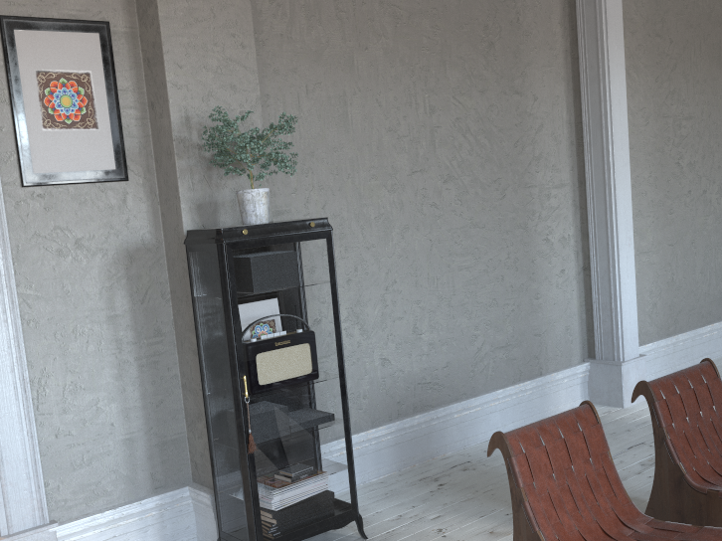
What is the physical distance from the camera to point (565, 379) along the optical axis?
579 cm

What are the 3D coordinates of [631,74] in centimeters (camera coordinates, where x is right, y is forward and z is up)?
(191, 624, 138)

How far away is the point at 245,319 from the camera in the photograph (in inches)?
140

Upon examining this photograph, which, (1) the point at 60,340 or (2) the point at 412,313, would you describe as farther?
(2) the point at 412,313

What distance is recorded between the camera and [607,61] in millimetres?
5615

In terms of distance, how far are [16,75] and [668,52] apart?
15.6 ft

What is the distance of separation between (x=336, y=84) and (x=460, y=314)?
154 centimetres

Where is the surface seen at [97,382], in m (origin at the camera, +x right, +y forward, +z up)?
(-1.14, 3.82, -0.48)

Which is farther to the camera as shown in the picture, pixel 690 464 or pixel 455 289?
pixel 455 289

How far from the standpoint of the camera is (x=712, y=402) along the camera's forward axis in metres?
3.67

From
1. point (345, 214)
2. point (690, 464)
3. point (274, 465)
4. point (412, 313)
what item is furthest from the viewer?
point (412, 313)

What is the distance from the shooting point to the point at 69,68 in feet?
12.2

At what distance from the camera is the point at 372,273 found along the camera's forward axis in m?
4.77

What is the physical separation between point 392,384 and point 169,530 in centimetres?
147

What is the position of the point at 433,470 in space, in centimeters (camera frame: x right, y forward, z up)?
(40, 483, -111)

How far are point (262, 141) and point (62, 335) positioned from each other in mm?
1170

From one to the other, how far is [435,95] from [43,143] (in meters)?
2.26

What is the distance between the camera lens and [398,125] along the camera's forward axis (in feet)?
16.0

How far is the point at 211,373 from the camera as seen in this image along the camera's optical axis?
369 cm

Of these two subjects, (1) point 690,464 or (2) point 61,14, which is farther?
(2) point 61,14

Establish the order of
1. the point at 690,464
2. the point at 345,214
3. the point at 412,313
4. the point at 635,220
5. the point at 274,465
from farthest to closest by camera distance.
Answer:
the point at 635,220, the point at 412,313, the point at 345,214, the point at 274,465, the point at 690,464

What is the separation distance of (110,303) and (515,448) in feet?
6.24

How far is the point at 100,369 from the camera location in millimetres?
3823
